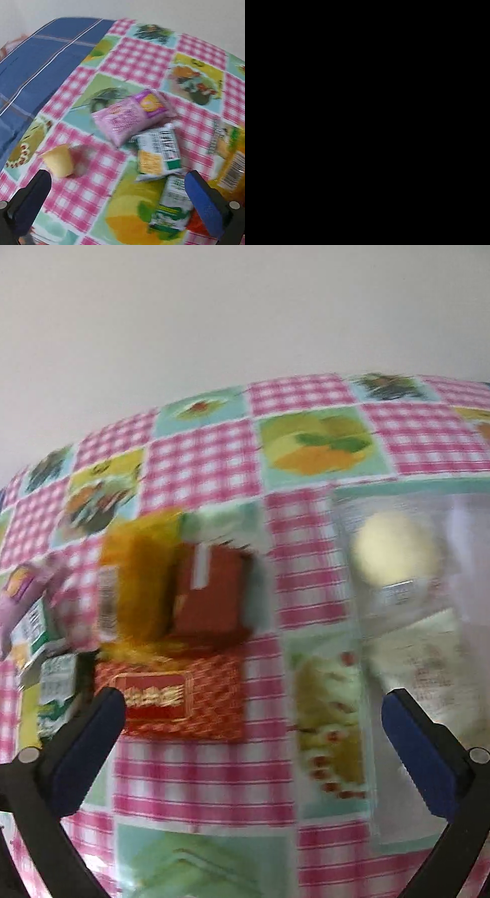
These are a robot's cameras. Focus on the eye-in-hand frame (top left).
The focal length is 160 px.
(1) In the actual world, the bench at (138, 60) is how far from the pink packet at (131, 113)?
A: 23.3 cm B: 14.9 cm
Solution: B
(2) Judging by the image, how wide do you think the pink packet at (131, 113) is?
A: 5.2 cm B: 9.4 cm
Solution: A
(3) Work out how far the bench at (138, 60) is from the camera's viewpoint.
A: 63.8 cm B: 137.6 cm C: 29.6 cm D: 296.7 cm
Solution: C
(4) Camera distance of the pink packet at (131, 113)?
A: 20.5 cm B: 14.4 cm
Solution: A
